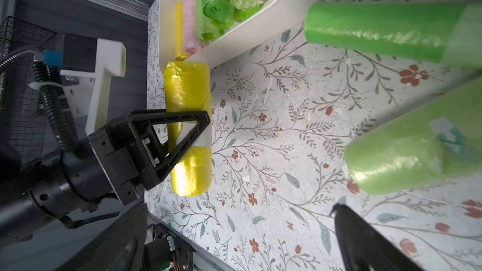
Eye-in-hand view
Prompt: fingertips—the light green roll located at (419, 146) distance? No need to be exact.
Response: 13 cm

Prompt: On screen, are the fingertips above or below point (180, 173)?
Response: below

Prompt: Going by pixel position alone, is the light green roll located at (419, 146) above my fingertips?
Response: yes

